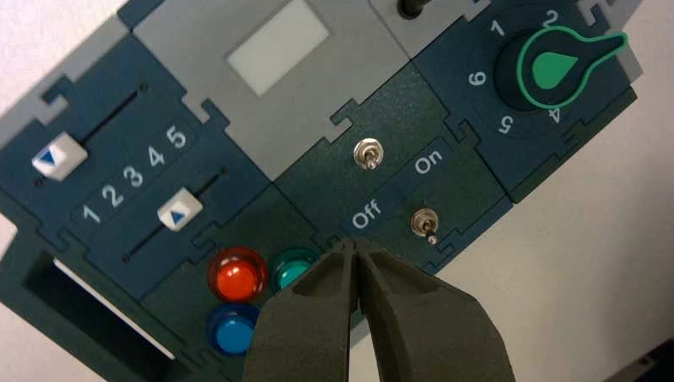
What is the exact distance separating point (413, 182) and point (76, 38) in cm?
23.4

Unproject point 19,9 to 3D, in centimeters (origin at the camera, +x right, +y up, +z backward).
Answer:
(-19.7, 11.3, -22.4)

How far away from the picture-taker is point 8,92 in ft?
0.766

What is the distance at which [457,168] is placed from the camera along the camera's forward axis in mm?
216

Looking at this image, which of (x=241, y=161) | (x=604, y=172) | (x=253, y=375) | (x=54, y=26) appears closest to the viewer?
(x=253, y=375)

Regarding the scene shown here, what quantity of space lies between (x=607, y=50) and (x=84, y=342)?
1.055 ft

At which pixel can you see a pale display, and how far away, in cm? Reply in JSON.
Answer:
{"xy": [279, 44], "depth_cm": 18.6}

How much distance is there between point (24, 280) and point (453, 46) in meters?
0.257

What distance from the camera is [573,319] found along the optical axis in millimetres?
351

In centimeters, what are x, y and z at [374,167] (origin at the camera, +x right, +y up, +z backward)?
(2.0, 1.3, -20.5)

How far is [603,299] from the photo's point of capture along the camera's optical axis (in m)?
0.351

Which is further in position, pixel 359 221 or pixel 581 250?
pixel 581 250

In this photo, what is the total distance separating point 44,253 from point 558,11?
0.308 m

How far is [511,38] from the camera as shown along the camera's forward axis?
207 millimetres

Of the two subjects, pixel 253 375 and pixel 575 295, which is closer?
pixel 253 375

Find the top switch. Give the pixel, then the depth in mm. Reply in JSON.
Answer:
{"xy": [363, 154], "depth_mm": 202}

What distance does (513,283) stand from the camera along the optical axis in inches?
13.09

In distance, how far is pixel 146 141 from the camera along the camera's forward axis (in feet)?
0.600

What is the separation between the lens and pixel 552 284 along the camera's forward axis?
33.9 centimetres
